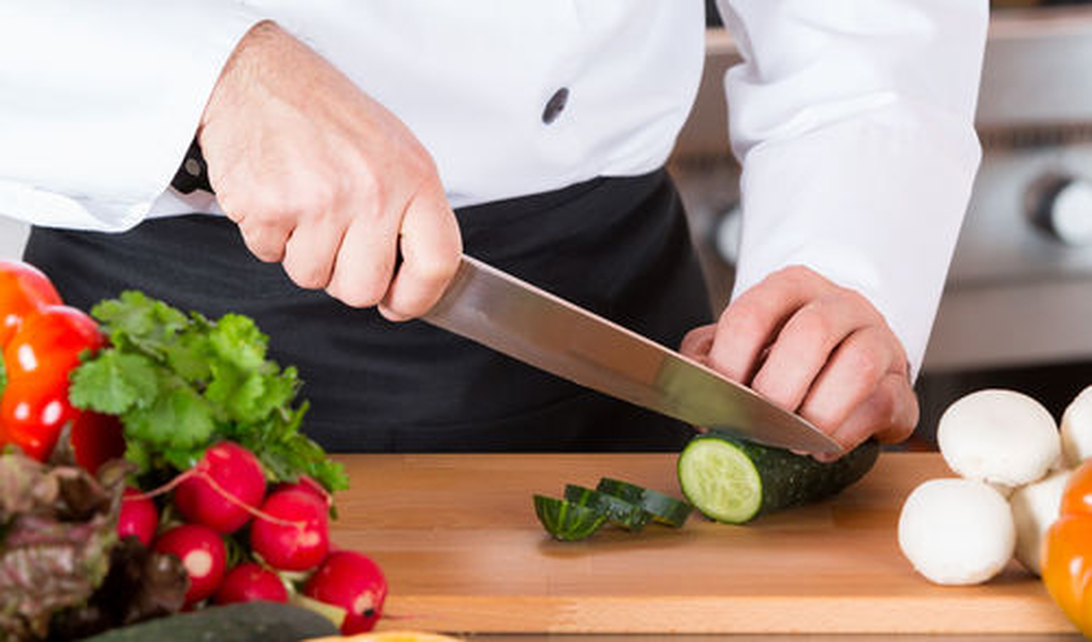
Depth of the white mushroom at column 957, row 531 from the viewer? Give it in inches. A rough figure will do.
41
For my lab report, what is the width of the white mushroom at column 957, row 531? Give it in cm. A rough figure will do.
5
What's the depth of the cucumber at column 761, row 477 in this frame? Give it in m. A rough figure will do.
1.12
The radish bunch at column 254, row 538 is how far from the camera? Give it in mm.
881
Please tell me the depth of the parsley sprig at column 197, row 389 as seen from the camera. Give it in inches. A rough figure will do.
35
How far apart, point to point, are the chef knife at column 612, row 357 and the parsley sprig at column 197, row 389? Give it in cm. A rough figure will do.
28
